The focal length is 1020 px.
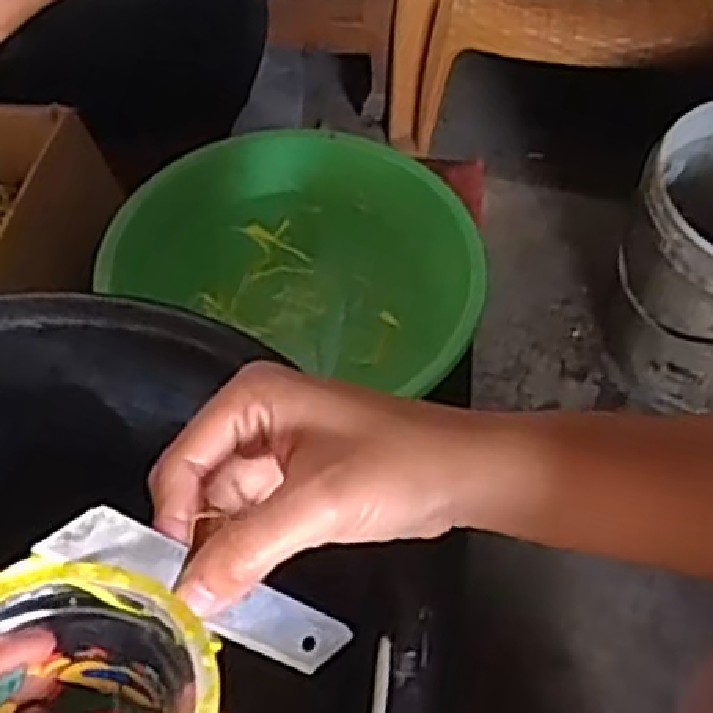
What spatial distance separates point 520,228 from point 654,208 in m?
0.41

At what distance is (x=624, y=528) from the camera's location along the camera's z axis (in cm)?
35.0

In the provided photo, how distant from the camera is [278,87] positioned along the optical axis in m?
1.75

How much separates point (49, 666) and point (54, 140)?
43.7 centimetres

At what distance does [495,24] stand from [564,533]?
1213 millimetres

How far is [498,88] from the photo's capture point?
175.2 cm

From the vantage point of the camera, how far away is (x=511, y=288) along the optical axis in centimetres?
157.1

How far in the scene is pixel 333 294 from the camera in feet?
2.20

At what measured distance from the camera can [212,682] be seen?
25.9cm

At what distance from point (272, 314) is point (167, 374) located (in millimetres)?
225

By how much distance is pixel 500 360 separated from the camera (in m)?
1.53

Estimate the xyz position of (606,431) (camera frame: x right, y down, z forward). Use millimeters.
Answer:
(86, 25, 346)

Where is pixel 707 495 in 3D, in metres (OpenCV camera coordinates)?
(0.122, 0.048, 0.353)

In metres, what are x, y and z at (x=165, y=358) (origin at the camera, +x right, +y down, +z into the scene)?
(-0.079, 0.000, 0.427)

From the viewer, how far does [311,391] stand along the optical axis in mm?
316

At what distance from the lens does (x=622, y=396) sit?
4.833ft

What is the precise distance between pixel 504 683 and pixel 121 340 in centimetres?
92.7
